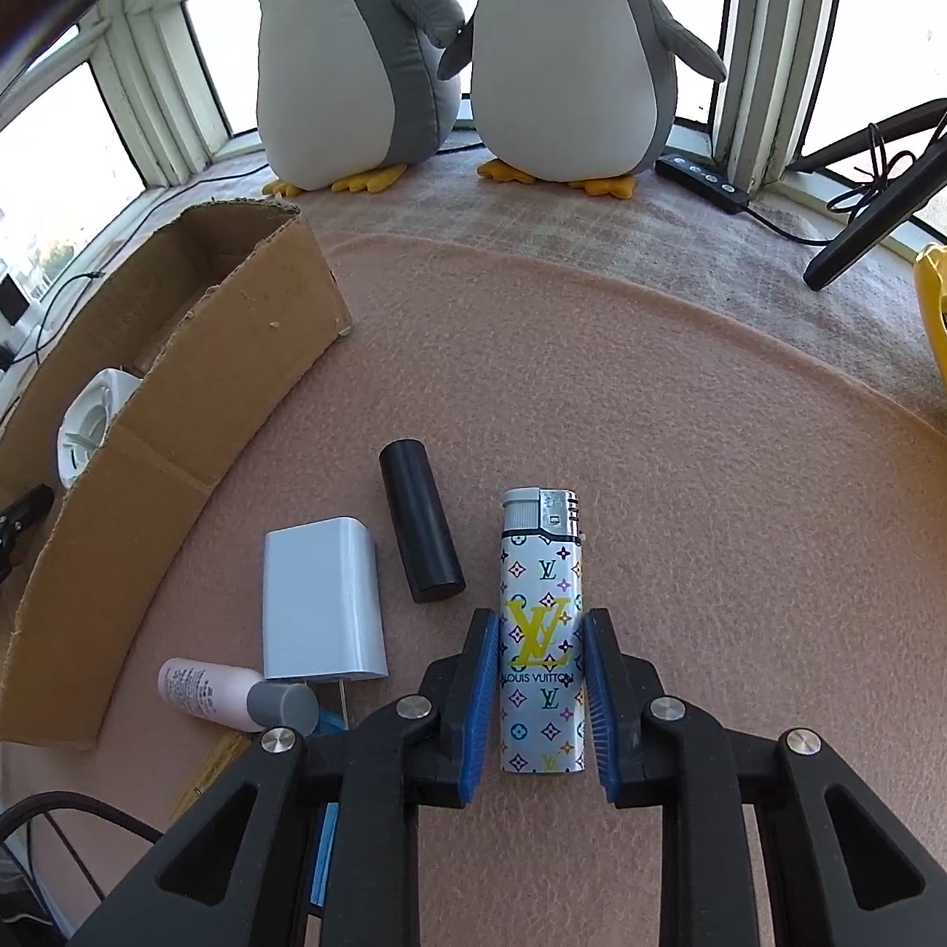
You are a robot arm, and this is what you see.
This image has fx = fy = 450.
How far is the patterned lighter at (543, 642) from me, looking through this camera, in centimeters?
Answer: 11.1 cm.
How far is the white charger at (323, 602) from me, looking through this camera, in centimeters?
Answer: 11.4 cm.
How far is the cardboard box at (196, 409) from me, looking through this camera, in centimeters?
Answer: 12.3 cm.
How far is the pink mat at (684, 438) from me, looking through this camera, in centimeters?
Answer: 15.4 cm.
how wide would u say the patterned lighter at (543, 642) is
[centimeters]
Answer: 2.0 cm.
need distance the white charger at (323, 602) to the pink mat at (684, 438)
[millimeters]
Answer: 130 mm.
